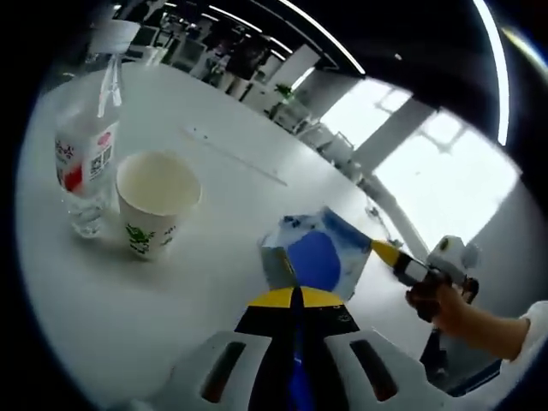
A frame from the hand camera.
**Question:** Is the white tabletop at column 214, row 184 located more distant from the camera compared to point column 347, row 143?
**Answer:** Nope

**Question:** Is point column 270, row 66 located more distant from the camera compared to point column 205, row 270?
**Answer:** Yep

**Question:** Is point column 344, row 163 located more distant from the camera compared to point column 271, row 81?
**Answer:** Nope

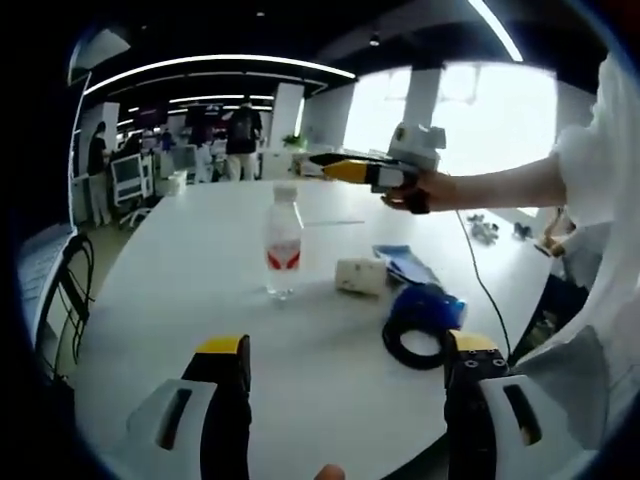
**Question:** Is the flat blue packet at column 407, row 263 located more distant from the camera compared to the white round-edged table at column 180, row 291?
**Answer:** Yep

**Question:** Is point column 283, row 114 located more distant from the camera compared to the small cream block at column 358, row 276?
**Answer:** Yep

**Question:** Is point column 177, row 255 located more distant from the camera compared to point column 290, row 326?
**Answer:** Yep

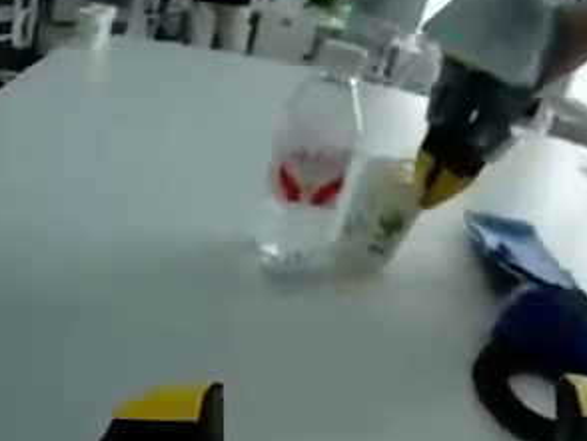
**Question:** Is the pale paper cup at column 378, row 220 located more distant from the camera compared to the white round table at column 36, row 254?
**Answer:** Yep

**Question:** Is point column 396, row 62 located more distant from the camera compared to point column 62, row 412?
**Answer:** Yep

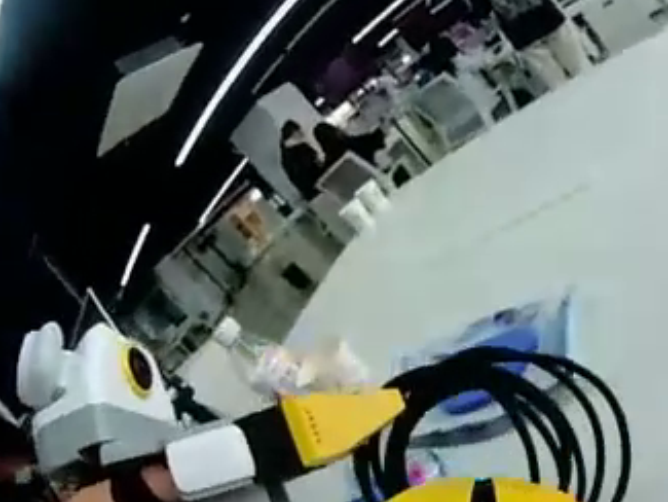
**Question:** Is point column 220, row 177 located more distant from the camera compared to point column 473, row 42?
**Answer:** Yep

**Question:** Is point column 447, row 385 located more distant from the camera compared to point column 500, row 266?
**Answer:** Nope

